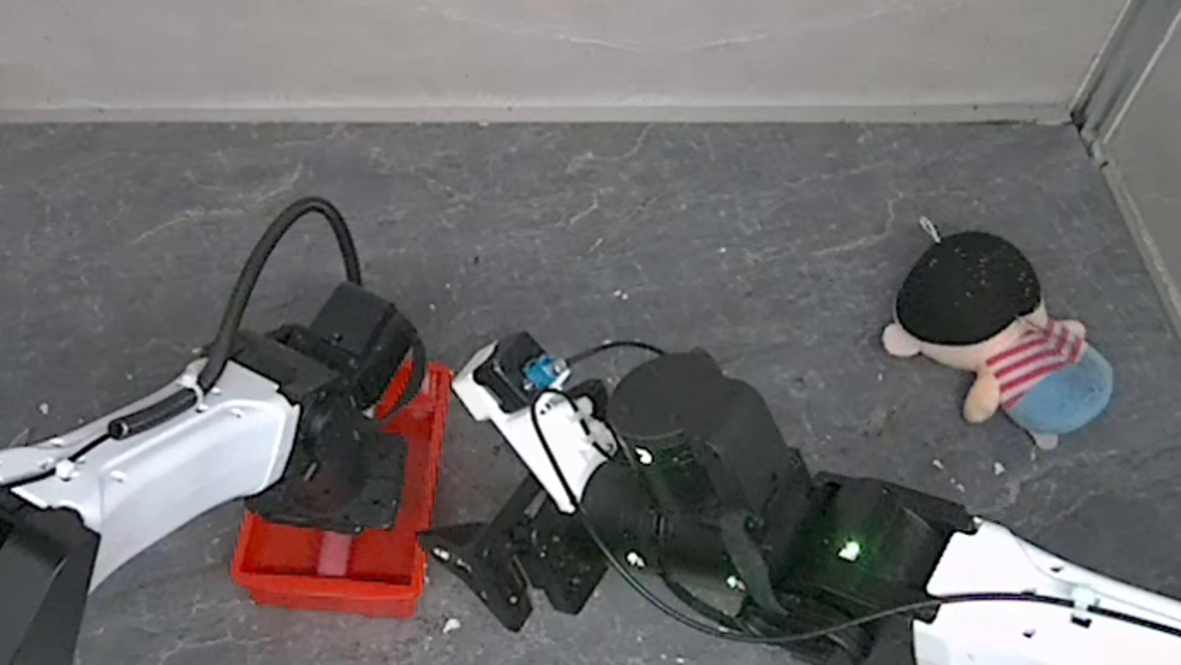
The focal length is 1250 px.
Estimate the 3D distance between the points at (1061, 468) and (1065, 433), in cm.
2.8
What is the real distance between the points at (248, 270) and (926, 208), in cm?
72.5
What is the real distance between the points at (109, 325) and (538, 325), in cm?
37.1
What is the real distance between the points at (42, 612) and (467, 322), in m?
0.637
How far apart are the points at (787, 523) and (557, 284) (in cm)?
52.9
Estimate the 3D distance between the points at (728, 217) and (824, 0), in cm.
22.1
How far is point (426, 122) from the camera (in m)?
1.232
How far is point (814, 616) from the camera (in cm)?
55.3
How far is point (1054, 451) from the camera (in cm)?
100.2
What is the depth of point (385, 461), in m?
0.850
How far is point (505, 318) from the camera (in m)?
1.085
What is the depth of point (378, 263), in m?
1.122
